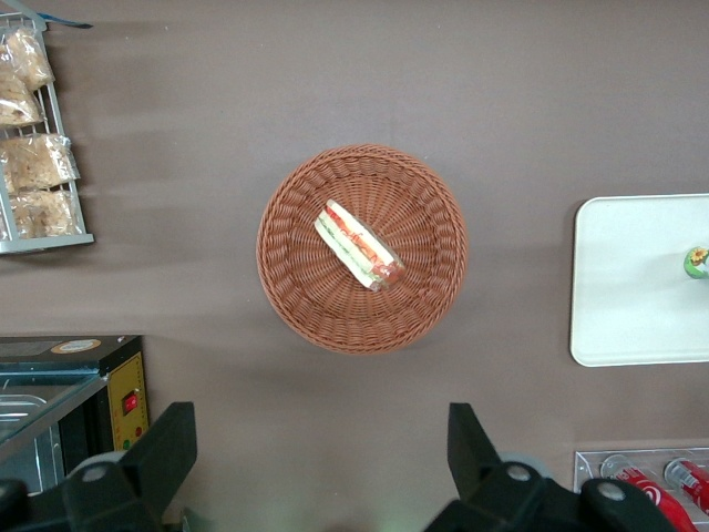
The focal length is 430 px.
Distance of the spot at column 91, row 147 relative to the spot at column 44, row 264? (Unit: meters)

approx 0.184 m

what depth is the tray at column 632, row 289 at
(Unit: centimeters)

63.8 cm, roughly.

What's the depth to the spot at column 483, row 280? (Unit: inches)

Somewhere near 25.0 in.

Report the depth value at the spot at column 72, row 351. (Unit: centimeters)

Looks like 56.5 cm.

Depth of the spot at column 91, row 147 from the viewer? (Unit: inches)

I'd estimate 23.3 in.

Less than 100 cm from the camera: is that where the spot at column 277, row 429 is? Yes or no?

Yes.

